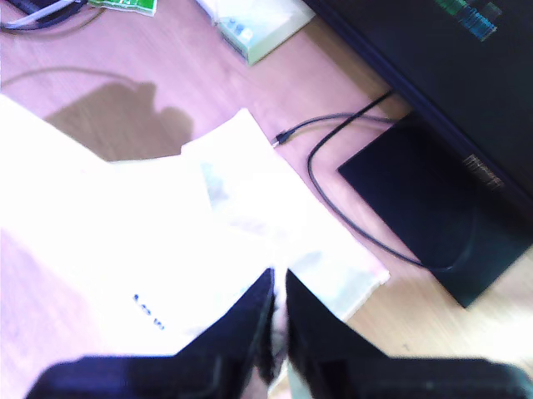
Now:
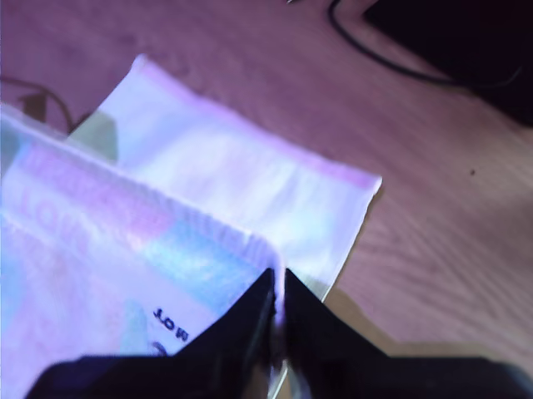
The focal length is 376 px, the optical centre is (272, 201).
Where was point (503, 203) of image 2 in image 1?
hidden
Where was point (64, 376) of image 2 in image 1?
on the gripper
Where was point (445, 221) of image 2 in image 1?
hidden
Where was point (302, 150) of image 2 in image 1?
hidden
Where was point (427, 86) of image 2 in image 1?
[383, 253]
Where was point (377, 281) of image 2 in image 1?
out of view
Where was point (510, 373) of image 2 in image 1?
on the gripper
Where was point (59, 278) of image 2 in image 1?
out of view
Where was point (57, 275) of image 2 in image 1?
out of view
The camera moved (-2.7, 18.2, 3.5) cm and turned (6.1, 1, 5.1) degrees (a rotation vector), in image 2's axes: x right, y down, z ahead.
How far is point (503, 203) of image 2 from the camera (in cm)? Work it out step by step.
Same point in image 1: hidden, so can't triangulate
Depth by eye: about 28.5 cm
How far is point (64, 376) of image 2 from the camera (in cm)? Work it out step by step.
Same point in image 1: it moves with the camera, so can't triangulate
Depth by eye: about 5.3 cm
